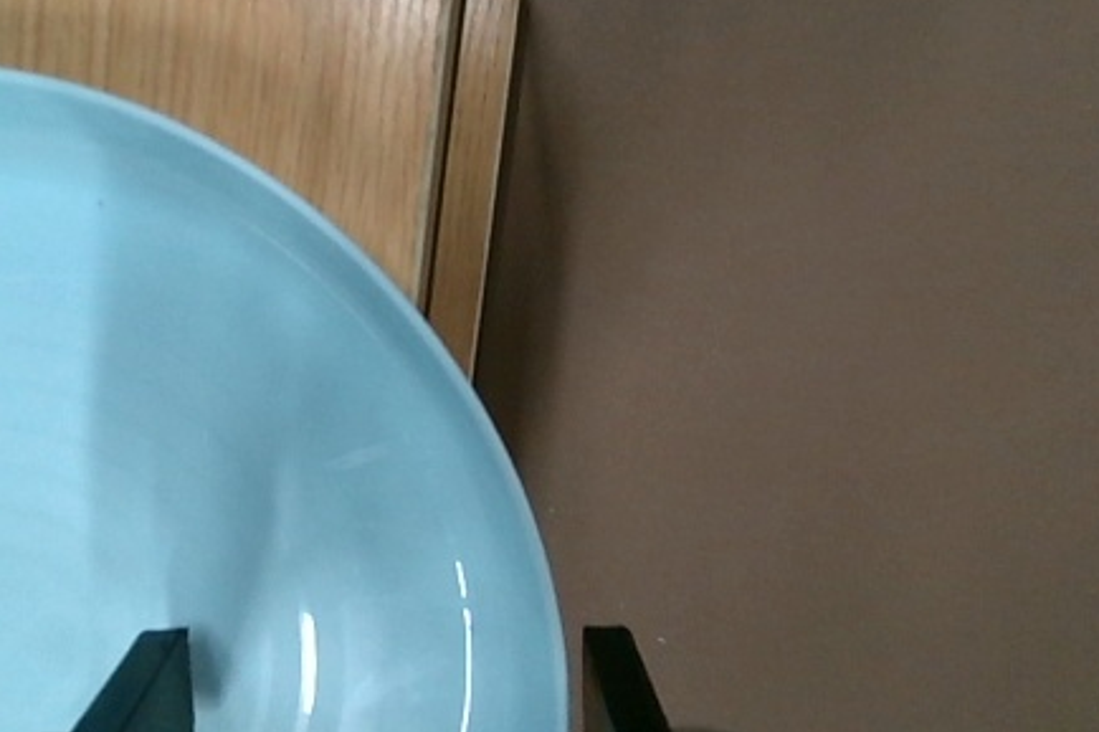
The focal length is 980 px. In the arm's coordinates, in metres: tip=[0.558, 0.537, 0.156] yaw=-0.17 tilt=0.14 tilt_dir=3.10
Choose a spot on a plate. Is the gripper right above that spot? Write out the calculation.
Plate: at (16, 510)
Spot straight below the gripper: (384, 667)
Gap right in the picture ≈ -0.053 m
Gap up in the picture ≈ 0.031 m
Picture right, in the arm's axes = (cos(yaw), sin(yaw)) = (cos(-0.17), sin(-0.17)) = (0.986, -0.169)
Picture up, in the arm's axes = (-sin(yaw), cos(yaw)) = (0.169, 0.986)
Move = gap right × picture right + gap up × picture up = -0.053 × (0.986, -0.169) + 0.031 × (0.169, 0.986) = (-0.047, 0.040) m
New position = tip + move = (0.558, 0.537) + (-0.047, 0.040) = (0.511, 0.577) m
Distance to move = √((-0.047)² + 0.040²) = 0.062 m
Lined up (within 0.02 m)? 0.062 ≥ 0.02, so no
